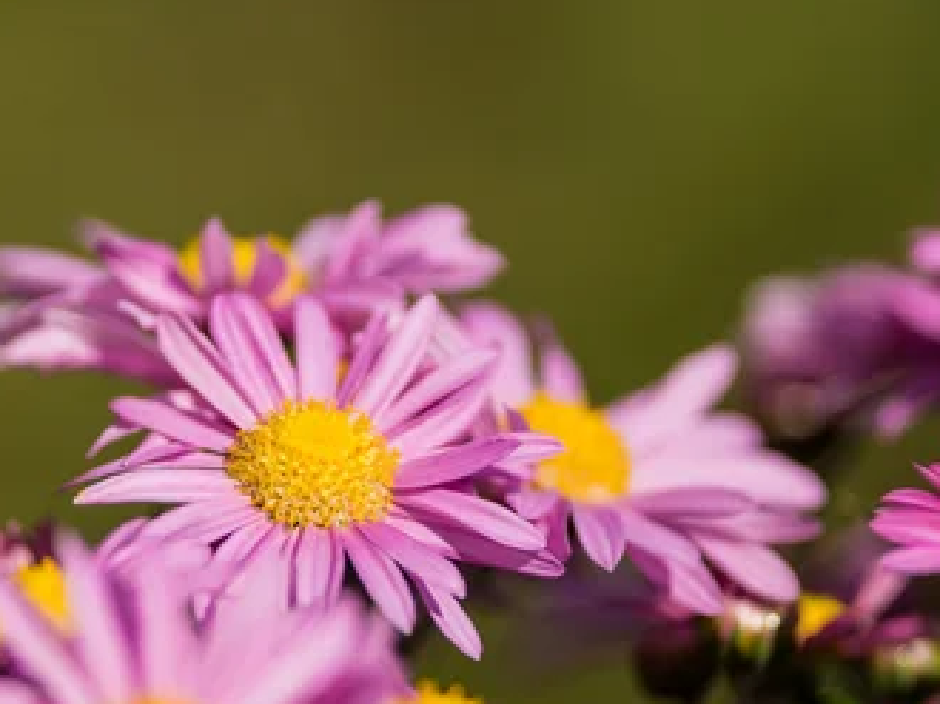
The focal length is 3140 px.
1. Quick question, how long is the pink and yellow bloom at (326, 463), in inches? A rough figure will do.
2 in
